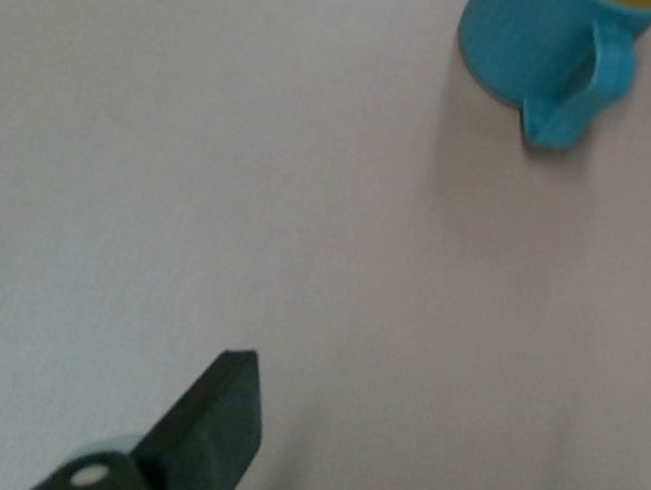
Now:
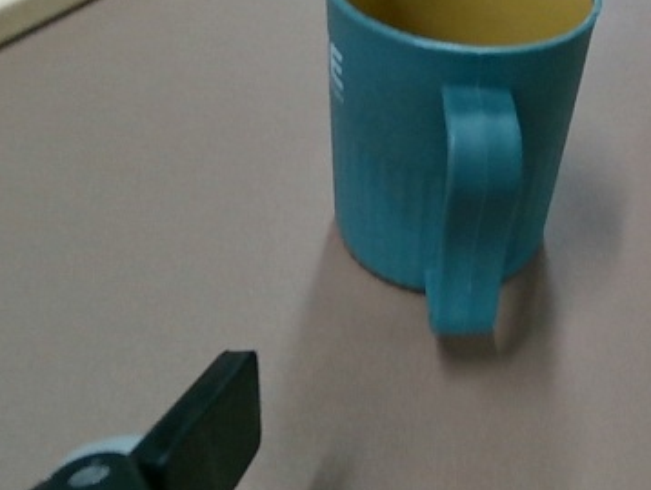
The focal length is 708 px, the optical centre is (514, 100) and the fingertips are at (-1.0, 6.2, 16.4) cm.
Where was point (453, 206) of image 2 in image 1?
[586, 95]
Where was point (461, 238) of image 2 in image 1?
[577, 104]
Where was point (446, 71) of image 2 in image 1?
[599, 15]
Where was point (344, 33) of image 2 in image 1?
out of view
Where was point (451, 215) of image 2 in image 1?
[579, 95]
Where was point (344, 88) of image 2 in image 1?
out of view
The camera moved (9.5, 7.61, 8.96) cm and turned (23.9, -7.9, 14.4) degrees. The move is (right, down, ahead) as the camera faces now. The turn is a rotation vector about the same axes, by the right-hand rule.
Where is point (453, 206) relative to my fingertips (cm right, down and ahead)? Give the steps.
Match in image 1: (586, 95)
Lens distortion: small
Without the rotation = (586, 95) rotated by (-23.9, 7.9, -14.4) degrees = (734, 374)
Parallax in x = 734 − 453 = 281 px
Pixels from centre = 734 − 514 = 220 px
Depth = (focal length × move right − pixels from centre × move ahead) ÷ parallax = (708 × 9.5 − 220 × 8.96) ÷ 281 = (6726 − 1971.2) ÷ 281 = 4754.8 ÷ 281 = 16.9 cm
Right of the camera = (x − centre x) × depth ÷ focal length = (453 − 514) × 16.9 ÷ 708 = -1.5 cm
Down from the camera = (y − centre y) × depth ÷ focal length = (206 − 100) × 16.9 ÷ 708 = 2.5 cm
From the fingertips = (right, down, depth) − fingertips = (-1.5, 2.5, 16.9) − (-1.0, 6.2, 16.4) = (-0.5, -3.7, 0.5) cm
Between the fingers? no
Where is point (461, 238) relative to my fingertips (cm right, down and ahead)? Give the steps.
Match in image 1: (577, 104)
Lens distortion: small
Without the rotation = (577, 104) rotated by (-23.9, 7.9, -14.4) degrees = (727, 387)
Parallax in x = 727 − 461 = 266 px
Pixels from centre = 727 − 514 = 213 px
Depth = (focal length × move right − pixels from centre × move ahead) ÷ parallax = (708 × 9.5 − 213 × 8.96) ÷ 266 = (6726 − 1908.48) ÷ 266 = 4817.52 ÷ 266 = 18.1 cm
Right of the camera = (x − centre x) × depth ÷ focal length = (461 − 514) × 18.1 ÷ 708 = -1.4 cm
Down from the camera = (y − centre y) × depth ÷ focal length = (238 − 100) × 18.1 ÷ 708 = 3.5 cm
From the fingertips = (right, down, depth) − fingertips = (-1.4, 3.5, 18.1) − (-1.0, 6.2, 16.4) = (-0.4, -2.7, 1.7) cm
Between the fingers? no
